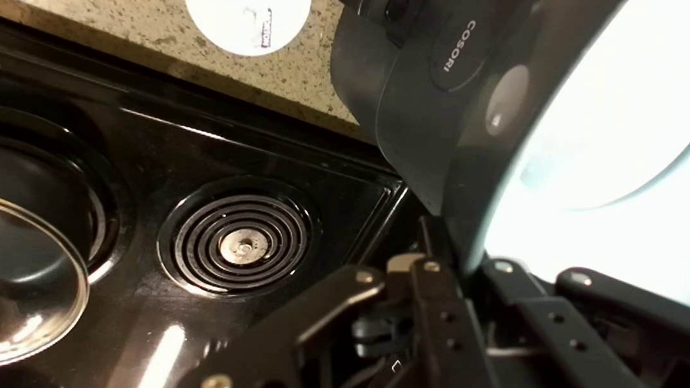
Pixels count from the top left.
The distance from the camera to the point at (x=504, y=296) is 0.114 meters.
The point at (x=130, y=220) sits 0.499 meters from the camera.
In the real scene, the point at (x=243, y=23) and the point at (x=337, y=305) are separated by 0.281 meters, point to point.
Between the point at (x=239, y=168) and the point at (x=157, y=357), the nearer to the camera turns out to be the point at (x=239, y=168).
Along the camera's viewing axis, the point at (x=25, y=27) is 0.423 meters out.
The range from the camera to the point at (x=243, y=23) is 0.338 meters.
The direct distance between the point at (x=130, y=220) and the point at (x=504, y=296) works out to 0.466 meters.
